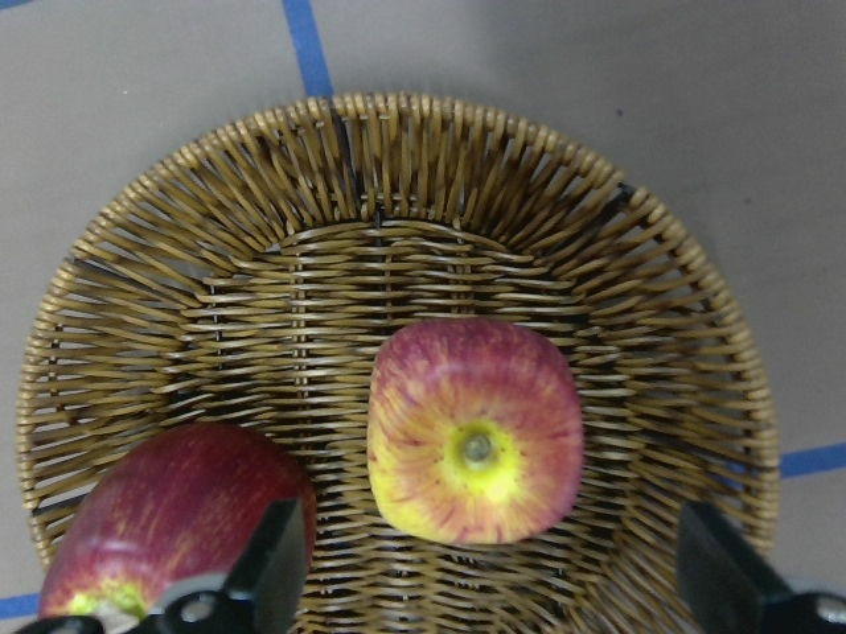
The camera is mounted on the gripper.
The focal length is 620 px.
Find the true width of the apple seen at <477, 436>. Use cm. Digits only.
6
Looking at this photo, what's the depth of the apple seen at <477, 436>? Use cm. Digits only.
17
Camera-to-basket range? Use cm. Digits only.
23
